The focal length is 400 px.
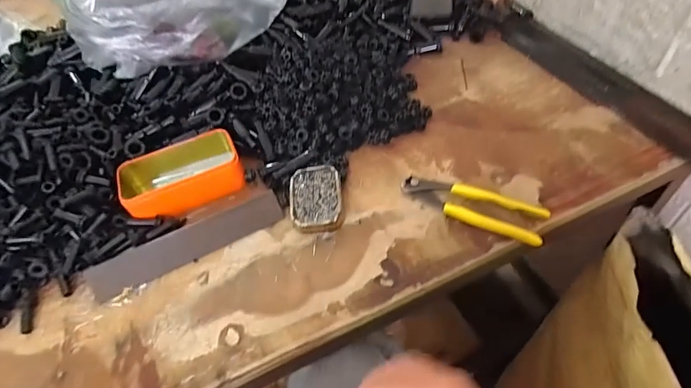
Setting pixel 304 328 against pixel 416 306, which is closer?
pixel 304 328

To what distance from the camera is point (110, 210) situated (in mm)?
494

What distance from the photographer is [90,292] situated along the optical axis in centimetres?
45.2

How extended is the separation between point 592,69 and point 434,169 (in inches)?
11.88

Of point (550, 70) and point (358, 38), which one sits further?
point (358, 38)

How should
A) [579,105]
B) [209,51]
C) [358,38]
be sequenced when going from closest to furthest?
[579,105], [209,51], [358,38]

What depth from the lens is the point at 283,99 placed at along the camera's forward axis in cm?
57.0

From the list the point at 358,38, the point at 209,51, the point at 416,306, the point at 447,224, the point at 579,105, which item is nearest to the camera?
the point at 447,224

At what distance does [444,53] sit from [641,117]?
0.298m

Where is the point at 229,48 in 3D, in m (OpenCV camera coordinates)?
(-0.178, -0.225, 0.620)

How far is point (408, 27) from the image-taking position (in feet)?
2.224

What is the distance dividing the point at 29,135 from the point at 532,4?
76.8 cm

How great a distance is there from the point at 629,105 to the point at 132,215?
0.650 m

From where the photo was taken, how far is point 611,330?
18.82 inches

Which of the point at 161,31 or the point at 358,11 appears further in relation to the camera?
the point at 358,11

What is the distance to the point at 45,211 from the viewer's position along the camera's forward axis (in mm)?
479

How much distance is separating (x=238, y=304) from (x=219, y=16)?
1.376ft

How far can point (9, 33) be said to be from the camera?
76.3cm

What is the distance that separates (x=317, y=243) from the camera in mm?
468

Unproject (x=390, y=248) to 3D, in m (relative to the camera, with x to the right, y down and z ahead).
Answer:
(0.050, 0.061, 0.448)

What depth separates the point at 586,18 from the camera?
59.3 centimetres

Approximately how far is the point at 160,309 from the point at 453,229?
1.080 feet

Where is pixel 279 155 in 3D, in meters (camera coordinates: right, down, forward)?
(-0.086, -0.050, 0.527)
